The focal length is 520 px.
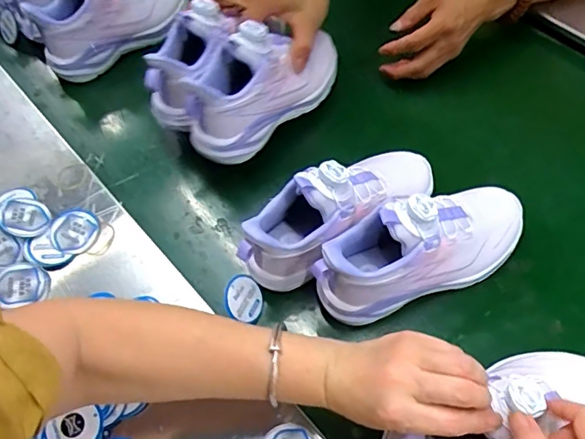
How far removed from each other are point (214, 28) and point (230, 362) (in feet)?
1.189

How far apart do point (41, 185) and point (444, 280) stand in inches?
17.21

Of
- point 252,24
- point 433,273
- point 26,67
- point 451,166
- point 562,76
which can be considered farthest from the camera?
point 26,67

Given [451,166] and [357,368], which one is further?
[451,166]

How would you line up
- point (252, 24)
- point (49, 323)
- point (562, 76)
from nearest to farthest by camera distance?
1. point (49, 323)
2. point (252, 24)
3. point (562, 76)

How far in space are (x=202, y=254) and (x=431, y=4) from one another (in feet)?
1.267

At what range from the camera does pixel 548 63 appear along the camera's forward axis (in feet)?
2.145

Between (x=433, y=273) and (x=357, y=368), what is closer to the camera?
(x=357, y=368)

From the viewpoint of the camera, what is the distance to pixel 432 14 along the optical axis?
60.3 cm

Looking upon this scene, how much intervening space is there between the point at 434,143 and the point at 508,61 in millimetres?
175

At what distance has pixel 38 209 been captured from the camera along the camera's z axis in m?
0.542

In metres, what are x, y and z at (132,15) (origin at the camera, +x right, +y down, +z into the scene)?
(-0.199, -0.252, 0.663)

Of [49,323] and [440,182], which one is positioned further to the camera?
[440,182]

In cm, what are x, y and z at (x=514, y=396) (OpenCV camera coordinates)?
(15.6, 12.4, 35.0)

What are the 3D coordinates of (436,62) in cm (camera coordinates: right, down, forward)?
(17.2, -18.6, 62.2)

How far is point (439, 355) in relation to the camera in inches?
13.52

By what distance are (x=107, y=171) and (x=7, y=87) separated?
0.544 ft

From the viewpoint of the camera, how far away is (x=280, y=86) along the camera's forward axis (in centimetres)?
56.0

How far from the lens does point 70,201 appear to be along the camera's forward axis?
55.6cm

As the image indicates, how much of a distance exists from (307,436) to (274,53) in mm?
373

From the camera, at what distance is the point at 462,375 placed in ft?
1.085

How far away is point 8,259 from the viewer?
0.514 m

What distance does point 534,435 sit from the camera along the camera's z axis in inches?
12.71
